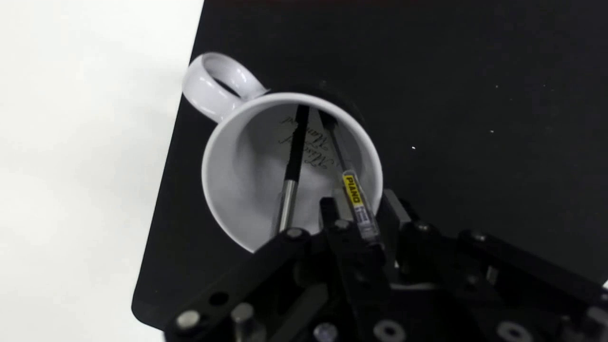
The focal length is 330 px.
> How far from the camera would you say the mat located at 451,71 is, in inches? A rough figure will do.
Around 9in
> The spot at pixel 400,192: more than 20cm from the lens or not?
Yes
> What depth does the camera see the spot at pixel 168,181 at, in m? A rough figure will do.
Around 0.28m
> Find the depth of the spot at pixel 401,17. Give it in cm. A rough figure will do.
Around 22cm
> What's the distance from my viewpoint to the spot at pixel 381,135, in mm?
Around 245mm
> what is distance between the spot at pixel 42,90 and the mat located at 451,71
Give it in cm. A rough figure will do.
Around 32cm
